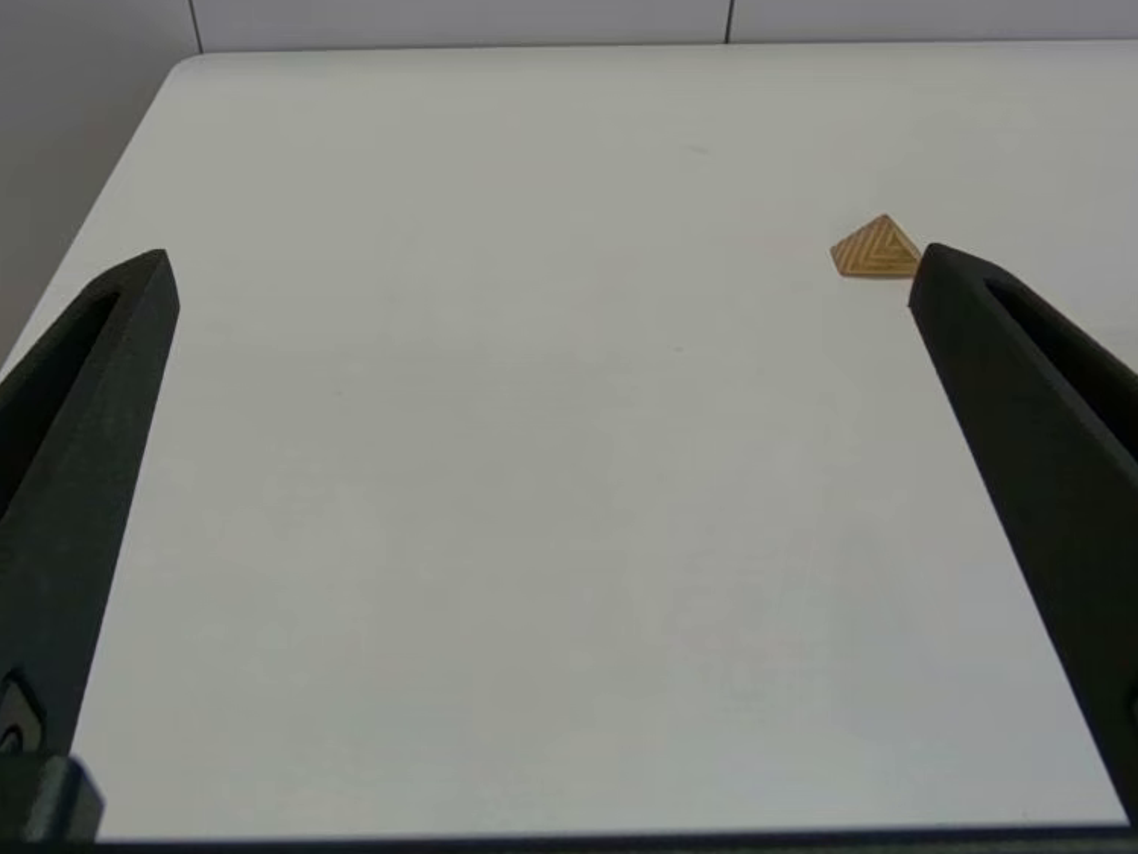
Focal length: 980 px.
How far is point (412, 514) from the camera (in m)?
0.403
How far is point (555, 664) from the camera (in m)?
0.350
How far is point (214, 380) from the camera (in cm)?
46.4
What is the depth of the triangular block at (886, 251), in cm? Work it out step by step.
Physical size ≈ 3.8 cm
Opposite edges: (846, 277), (909, 237)
Size in the image = √((909 - 846)² + (277 - 237)²) = 75 px
Distance = focal length · physical size / size in the image = 980 · 3.8 / 75 = 49.7 cm
